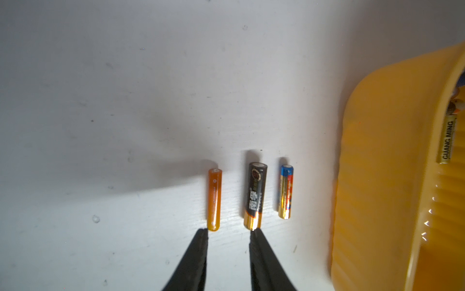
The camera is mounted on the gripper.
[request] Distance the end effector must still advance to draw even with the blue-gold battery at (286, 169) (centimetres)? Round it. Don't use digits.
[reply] Five centimetres.
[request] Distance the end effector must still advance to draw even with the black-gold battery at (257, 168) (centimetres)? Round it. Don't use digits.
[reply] Four centimetres.
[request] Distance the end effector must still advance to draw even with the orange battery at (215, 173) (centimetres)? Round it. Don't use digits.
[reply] Three centimetres.
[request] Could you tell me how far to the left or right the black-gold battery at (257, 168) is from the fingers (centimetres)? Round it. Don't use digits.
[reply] Right by two centimetres.
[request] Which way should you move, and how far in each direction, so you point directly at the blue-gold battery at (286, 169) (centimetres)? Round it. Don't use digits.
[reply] Right by five centimetres; up by one centimetre.
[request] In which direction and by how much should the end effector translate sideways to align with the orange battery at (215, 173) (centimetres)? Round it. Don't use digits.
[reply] Left by one centimetre.
